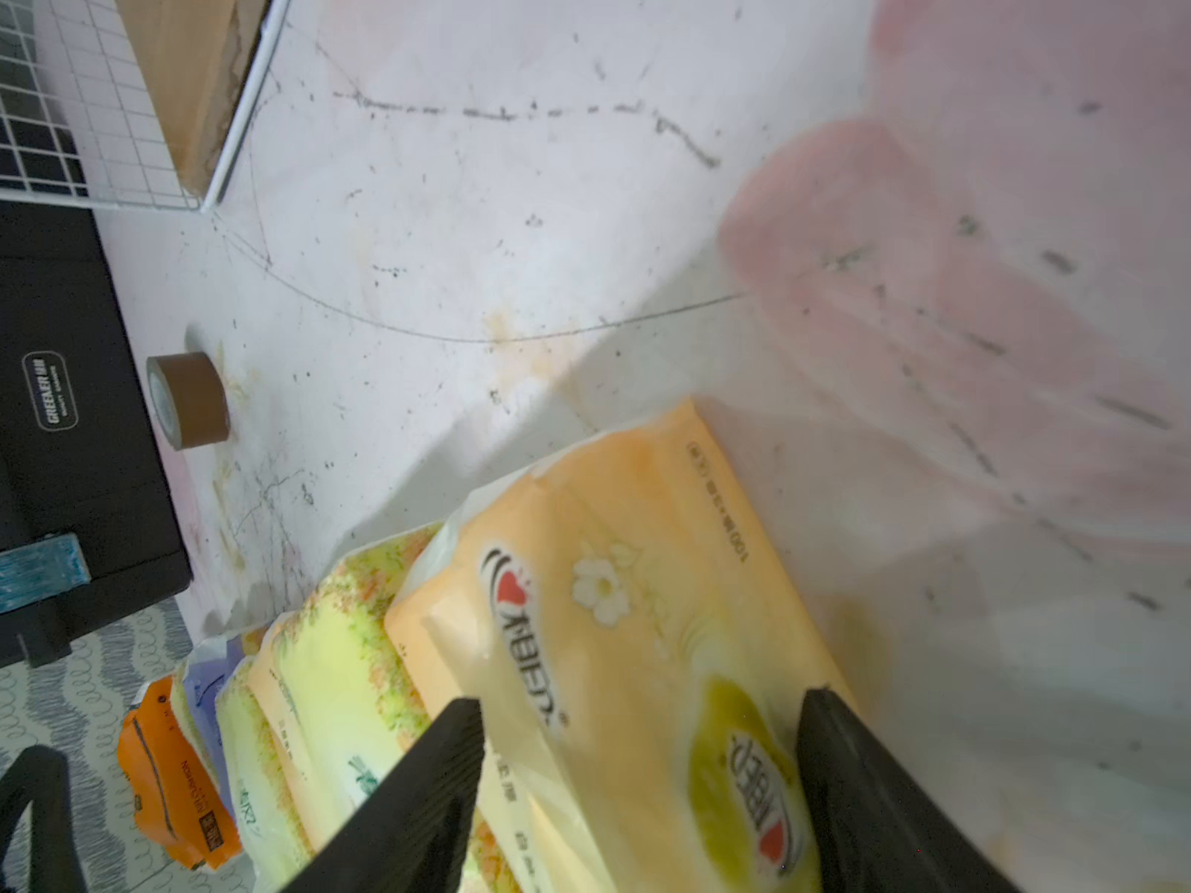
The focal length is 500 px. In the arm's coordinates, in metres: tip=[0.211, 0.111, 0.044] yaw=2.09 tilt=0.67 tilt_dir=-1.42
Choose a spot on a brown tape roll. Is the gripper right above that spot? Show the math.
Brown tape roll: at (183, 382)
Spot straight below the gripper: (639, 721)
Error right in the image ≈ -0.352 m
Error up in the image ≈ 0.029 m
Image right, in the arm's axes = (cos(yaw), sin(yaw)) = (cos(2.09), sin(2.09)) = (-0.496, 0.868)
Image up, in the arm's axes = (-sin(yaw), cos(yaw)) = (-0.868, -0.496)
Move = error right × image right + error up × image up = -0.352 × (-0.496, 0.868) + 0.029 × (-0.868, -0.496) = (0.149, -0.320) m
Goal = tip + move = (0.211, 0.111) + (0.149, -0.320) = (0.360, -0.209) m
Length of the move = √(0.149² + (-0.320)²) = 0.353 m
Lined up (within 0.02 m)? 0.353 ≥ 0.02, so no
